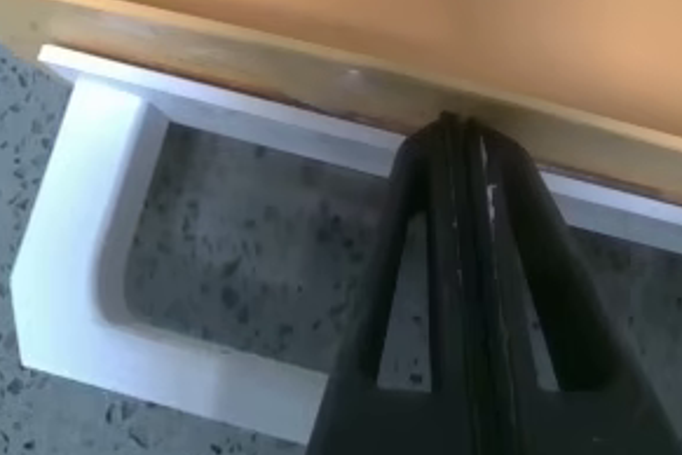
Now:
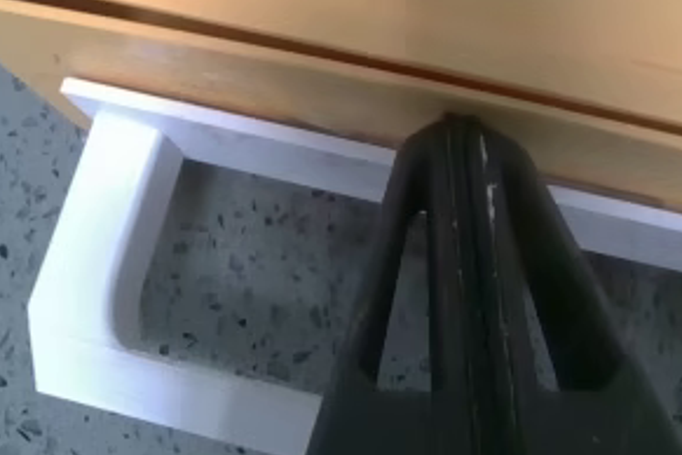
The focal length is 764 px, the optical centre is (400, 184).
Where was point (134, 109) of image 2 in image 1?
moved
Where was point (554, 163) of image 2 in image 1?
moved
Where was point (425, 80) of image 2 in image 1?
moved
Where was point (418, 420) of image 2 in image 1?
on the gripper
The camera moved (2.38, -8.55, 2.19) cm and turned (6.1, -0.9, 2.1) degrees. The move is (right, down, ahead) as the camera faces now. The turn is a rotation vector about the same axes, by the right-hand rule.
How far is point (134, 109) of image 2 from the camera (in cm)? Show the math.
In image 1: it moved, so can't triangulate
Estimated depth ≈ 14.2 cm
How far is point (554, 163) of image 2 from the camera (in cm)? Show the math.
In image 1: it moved, so can't triangulate
Estimated depth ≈ 12.8 cm
